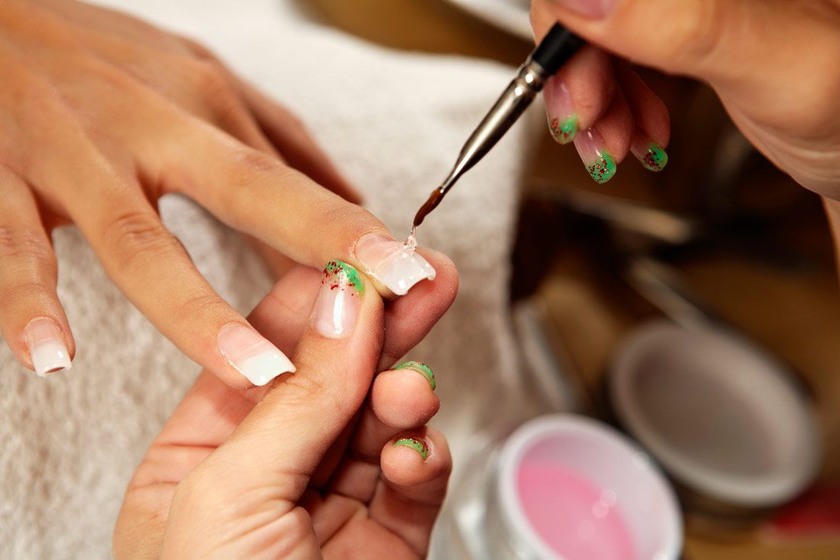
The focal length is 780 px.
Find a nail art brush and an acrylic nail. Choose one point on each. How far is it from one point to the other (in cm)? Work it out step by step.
Nail art brush: pixel (507, 109), depth ≈ 16.4 cm
Acrylic nail: pixel (392, 262), depth ≈ 16.1 cm
Gap across the image ≈ 4.0 cm
Depth gap = 16.4 − 16.1 = 0.3 cm
Distance = √(gap across the image² + depth gap²) = √(4.0² + 0.3²) = 4.0 cm
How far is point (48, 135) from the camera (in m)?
0.197
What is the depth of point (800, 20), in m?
0.151
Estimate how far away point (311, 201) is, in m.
0.182
